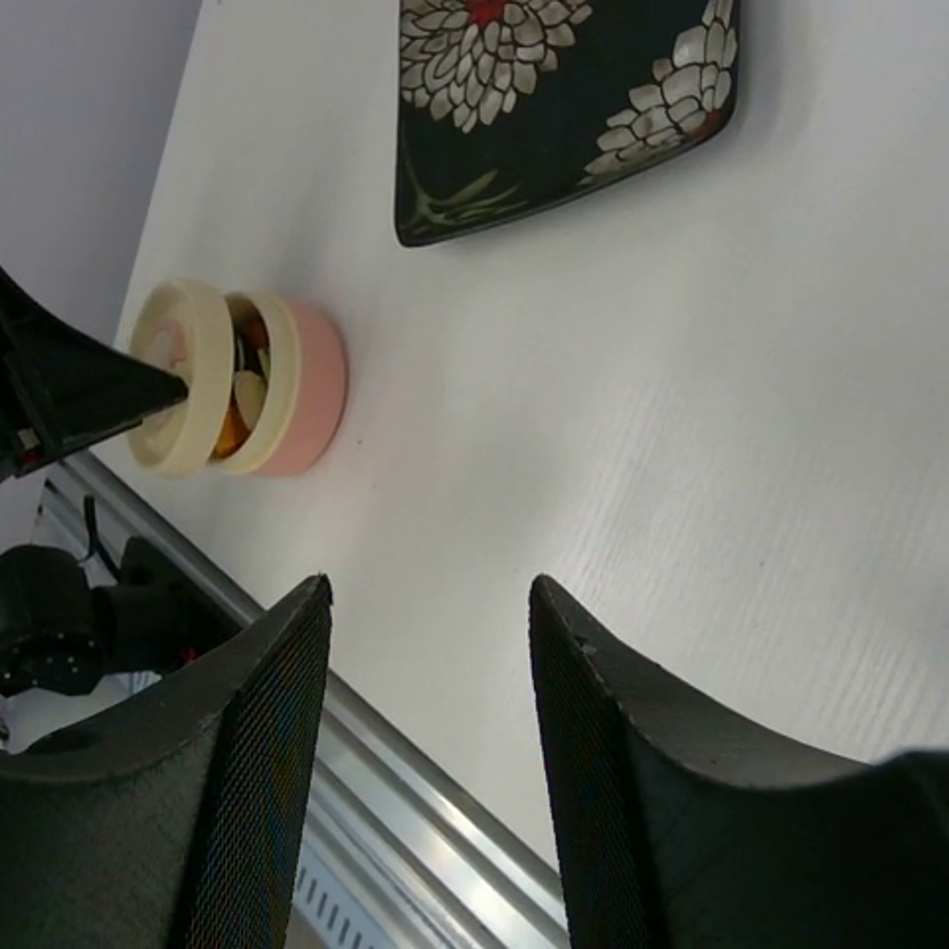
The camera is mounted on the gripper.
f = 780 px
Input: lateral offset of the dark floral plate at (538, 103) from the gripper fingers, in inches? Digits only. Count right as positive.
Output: +2.0
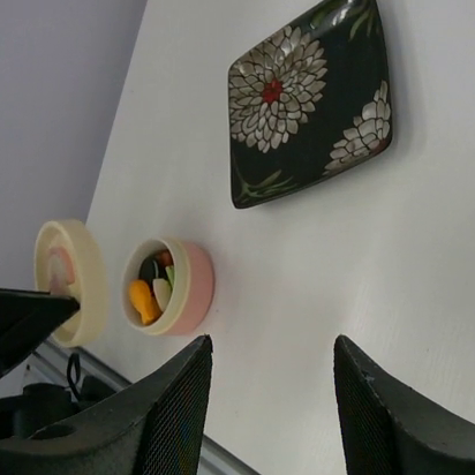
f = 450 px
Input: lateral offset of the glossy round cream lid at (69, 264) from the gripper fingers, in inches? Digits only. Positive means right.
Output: -7.1
